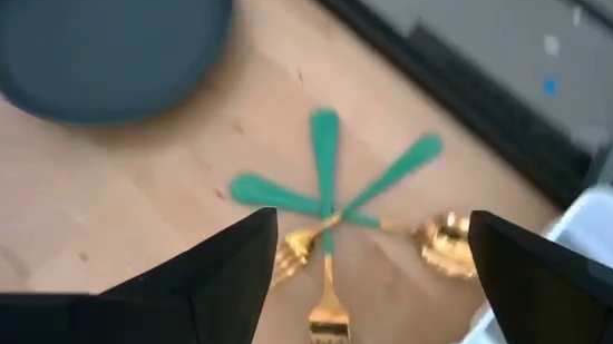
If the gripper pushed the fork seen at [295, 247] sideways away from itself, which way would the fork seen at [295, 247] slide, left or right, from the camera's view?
left
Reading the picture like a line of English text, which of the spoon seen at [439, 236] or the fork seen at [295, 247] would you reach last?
the spoon
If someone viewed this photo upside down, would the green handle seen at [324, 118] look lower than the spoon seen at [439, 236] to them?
yes
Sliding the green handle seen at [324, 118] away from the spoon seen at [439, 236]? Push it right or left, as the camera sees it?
left
